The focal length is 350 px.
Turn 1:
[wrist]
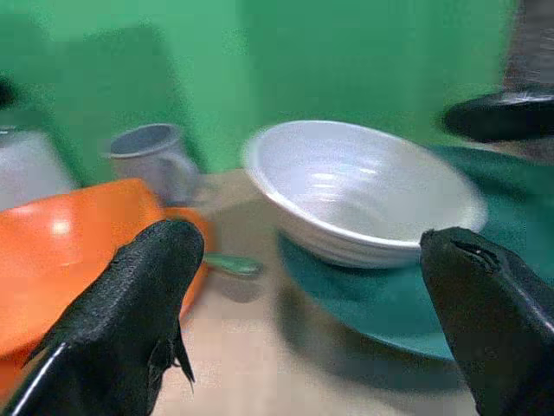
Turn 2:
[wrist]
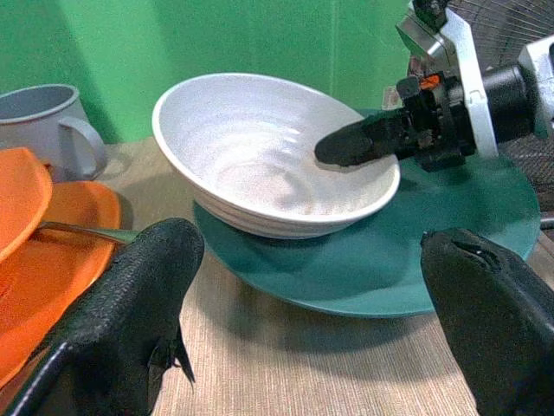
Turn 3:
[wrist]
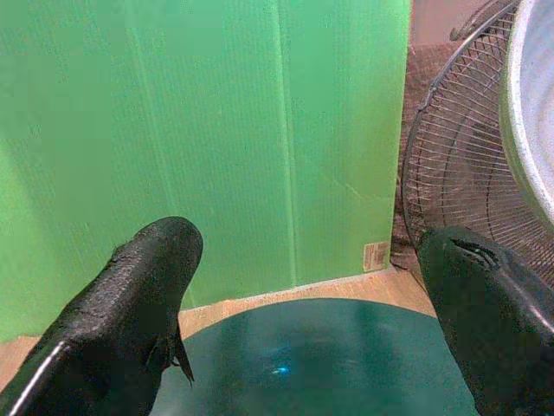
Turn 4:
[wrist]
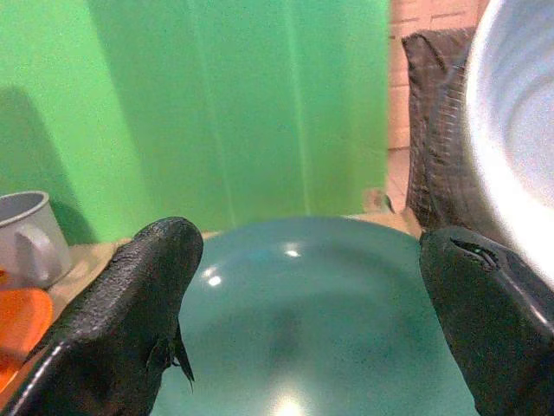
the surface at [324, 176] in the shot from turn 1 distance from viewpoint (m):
0.28
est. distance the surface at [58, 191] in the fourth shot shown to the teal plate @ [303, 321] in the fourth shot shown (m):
0.32
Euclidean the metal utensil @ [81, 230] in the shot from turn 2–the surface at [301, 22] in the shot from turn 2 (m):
0.27
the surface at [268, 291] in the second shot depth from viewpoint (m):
0.18
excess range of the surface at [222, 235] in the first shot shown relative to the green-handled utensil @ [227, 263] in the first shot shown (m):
0.05
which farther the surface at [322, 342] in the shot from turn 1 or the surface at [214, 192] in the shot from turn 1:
surface at [214, 192] in the shot from turn 1
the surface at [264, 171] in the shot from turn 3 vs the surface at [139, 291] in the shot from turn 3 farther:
surface at [264, 171] in the shot from turn 3
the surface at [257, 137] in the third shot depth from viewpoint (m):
0.27
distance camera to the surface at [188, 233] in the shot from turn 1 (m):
0.09
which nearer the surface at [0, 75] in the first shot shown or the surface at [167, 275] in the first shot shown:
surface at [167, 275] in the first shot shown
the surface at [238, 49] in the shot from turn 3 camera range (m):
0.24
